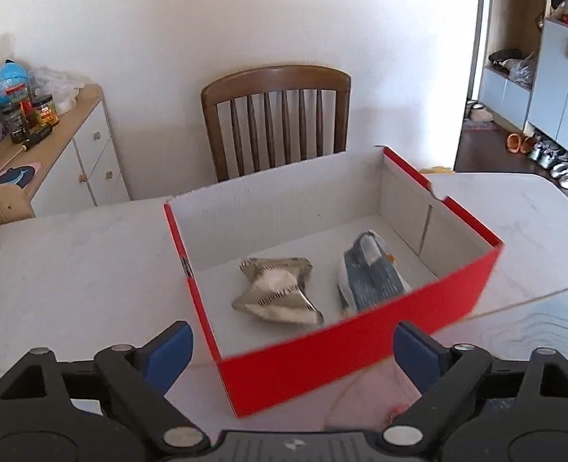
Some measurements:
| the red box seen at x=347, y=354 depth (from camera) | 30 cm |
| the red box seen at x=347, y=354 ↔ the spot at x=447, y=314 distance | 12 cm |
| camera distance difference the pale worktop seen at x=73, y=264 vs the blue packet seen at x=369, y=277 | 10 cm |
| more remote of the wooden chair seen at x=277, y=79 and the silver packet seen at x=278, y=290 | the wooden chair |
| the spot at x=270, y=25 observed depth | 101 cm |
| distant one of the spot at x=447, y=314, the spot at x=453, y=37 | the spot at x=453, y=37 |
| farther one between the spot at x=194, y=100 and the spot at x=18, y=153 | the spot at x=194, y=100 |
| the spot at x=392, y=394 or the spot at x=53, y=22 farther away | the spot at x=53, y=22 |
